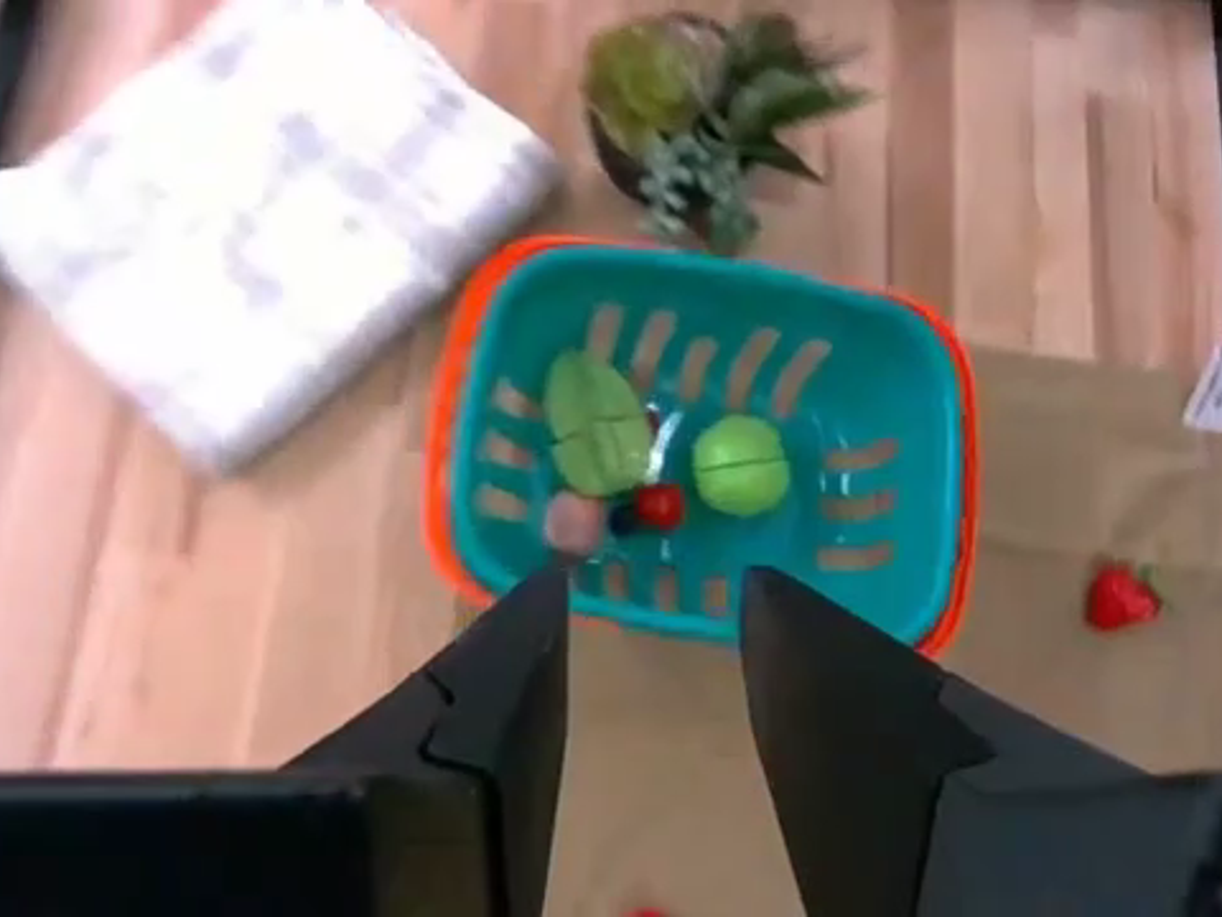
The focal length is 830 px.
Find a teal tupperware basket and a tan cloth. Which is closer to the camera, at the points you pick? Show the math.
Teal tupperware basket: pixel (737, 340), depth: about 41.5 cm
Tan cloth: pixel (1111, 482), depth: about 46.4 cm
Comparison: 41.5 < 46.4
Closer: teal tupperware basket
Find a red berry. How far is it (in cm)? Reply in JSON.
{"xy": [658, 497], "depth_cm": 41.6}
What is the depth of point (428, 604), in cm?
41.3
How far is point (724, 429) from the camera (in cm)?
41.3
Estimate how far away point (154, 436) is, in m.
0.414
